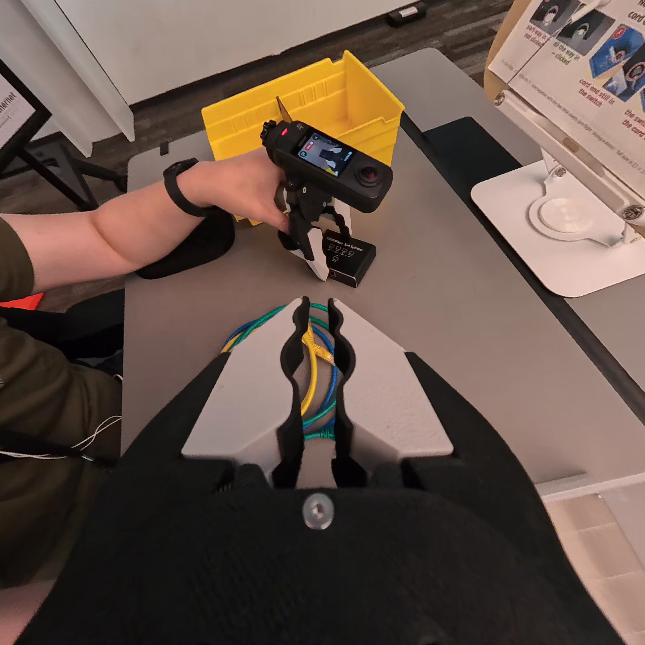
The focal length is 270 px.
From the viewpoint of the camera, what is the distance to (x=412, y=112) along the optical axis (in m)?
0.54

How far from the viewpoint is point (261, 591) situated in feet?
0.14

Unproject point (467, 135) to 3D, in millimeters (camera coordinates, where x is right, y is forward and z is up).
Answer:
(263, 491, 339)

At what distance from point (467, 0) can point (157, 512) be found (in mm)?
3617

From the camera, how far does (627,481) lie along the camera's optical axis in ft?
0.71

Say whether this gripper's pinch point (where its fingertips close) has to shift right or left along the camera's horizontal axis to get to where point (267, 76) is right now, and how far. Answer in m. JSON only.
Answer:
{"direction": "left", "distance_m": 0.435}

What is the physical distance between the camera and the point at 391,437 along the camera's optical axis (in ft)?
0.22

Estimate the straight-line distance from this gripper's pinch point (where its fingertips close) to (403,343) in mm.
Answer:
228

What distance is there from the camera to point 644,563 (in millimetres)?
233

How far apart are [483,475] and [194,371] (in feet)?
1.27

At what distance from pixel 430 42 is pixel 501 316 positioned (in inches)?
106.67

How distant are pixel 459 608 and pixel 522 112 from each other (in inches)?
16.13

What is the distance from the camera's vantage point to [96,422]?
412 millimetres

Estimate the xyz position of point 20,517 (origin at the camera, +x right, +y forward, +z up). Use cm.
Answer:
(-32.7, 29.3, -21.1)

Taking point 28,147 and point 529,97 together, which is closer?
point 529,97

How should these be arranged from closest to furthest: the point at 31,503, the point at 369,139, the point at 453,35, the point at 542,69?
1. the point at 542,69
2. the point at 31,503
3. the point at 369,139
4. the point at 453,35

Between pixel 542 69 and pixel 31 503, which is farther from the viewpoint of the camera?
pixel 31 503

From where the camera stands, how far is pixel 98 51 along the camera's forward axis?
6.230 feet

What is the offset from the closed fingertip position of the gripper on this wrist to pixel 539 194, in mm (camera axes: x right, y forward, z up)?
(330, 254, 181)

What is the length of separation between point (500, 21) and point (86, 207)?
300.2 centimetres

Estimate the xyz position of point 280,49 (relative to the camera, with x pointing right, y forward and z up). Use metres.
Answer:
(-0.341, 2.190, 2.207)

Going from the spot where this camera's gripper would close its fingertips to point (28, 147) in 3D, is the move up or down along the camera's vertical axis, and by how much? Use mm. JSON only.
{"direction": "up", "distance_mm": 1336}

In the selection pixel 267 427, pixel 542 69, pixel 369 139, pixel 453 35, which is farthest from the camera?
pixel 453 35

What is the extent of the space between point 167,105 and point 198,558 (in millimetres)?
3069

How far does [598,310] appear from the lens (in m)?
0.33

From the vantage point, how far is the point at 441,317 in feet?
1.17

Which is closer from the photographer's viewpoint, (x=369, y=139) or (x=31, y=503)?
(x=31, y=503)
